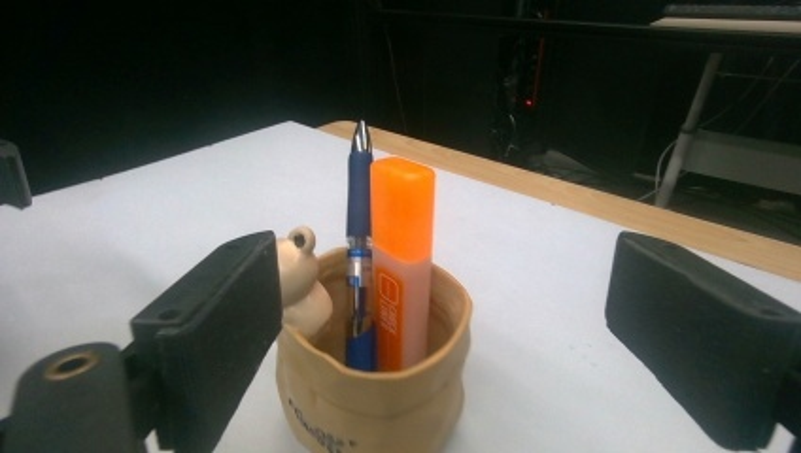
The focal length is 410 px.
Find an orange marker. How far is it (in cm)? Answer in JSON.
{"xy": [401, 263], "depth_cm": 16.1}
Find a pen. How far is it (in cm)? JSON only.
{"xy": [359, 246], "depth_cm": 18.0}
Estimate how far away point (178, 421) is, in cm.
6.1
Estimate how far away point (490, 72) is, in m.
1.474
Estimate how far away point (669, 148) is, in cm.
150.8
